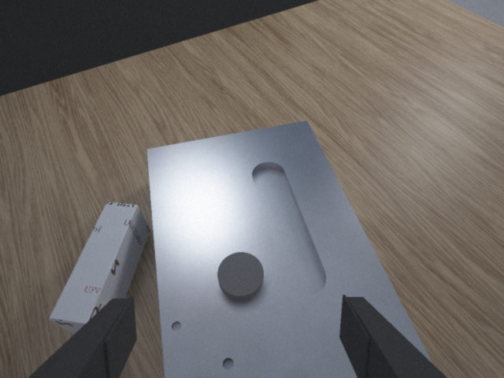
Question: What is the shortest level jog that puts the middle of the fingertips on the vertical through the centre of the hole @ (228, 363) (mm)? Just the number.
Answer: 10

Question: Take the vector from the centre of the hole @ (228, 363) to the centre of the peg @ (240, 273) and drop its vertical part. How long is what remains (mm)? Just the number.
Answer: 51

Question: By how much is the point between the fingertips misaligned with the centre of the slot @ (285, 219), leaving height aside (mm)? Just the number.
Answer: 100

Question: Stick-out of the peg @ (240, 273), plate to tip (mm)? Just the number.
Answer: 8

